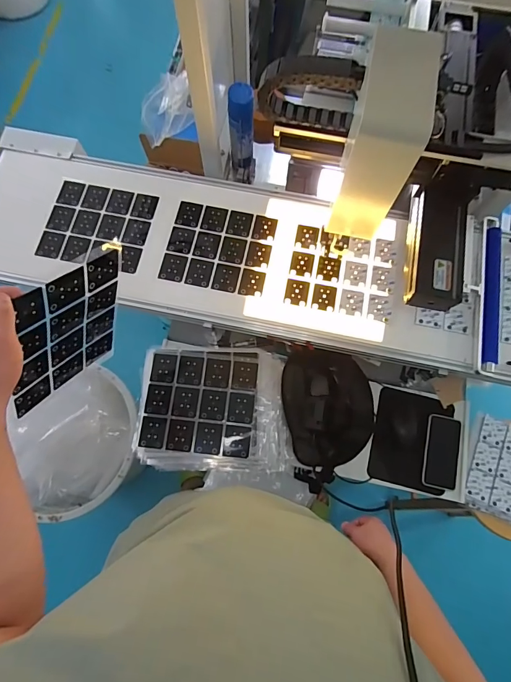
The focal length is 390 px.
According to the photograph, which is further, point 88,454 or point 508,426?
point 88,454

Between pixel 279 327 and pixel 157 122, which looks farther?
pixel 157 122

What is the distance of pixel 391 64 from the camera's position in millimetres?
545

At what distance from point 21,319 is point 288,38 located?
8.206ft

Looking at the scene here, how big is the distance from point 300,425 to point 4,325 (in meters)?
0.625

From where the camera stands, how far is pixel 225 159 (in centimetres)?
112.1

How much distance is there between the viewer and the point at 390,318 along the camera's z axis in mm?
845

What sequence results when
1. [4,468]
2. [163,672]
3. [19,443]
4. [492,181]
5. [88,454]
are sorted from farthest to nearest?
[88,454], [19,443], [492,181], [4,468], [163,672]

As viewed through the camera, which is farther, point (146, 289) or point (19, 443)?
point (19, 443)

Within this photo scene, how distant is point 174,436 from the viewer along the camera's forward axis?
2.714 feet

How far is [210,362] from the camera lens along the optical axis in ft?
2.851

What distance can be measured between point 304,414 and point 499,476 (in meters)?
0.526

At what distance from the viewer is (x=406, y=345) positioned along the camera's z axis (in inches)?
33.05

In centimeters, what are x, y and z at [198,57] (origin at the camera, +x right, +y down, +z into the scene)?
(-10.8, -54.0, 73.7)

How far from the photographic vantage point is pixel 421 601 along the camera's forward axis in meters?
0.525

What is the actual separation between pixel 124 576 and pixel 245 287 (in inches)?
25.02

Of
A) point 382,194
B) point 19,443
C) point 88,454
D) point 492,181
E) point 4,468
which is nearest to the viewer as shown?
point 4,468

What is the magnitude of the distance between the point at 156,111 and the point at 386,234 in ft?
2.055

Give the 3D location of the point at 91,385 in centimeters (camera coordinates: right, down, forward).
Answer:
(-46.5, 12.7, 109.5)

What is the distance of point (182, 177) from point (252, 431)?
0.640 m

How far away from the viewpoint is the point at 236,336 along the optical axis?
99.1 cm

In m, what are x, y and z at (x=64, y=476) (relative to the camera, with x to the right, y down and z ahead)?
(-0.565, 0.402, 1.145)

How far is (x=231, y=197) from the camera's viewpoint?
93.1cm
